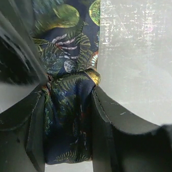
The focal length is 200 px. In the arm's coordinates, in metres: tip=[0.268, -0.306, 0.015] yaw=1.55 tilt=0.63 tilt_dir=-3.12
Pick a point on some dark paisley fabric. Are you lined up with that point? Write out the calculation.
Dark paisley fabric: at (66, 135)
Going straight down, the gripper lands at: (68, 84)
Gap right in the picture ≈ 0.000 m
Gap up in the picture ≈ -0.020 m
Picture right, in the arm's axes = (cos(yaw), sin(yaw)) = (cos(1.55), sin(1.55)) = (0.021, 1.000)
Picture up, in the arm's axes = (-sin(yaw), cos(yaw)) = (-1.000, 0.021)
Move = gap right × picture right + gap up × picture up = 0.000 × (0.021, 1.000) + (-0.020) × (-1.000, 0.021) = (0.020, 0.000) m
Target = tip + move = (0.268, -0.306) + (0.020, 0.000) = (0.288, -0.306) m
Length of the move = √(0.020² + 0.000²) = 0.02000 m
Lined up (within 0.02 m)? 0.02000 ≥ 0.02, so no
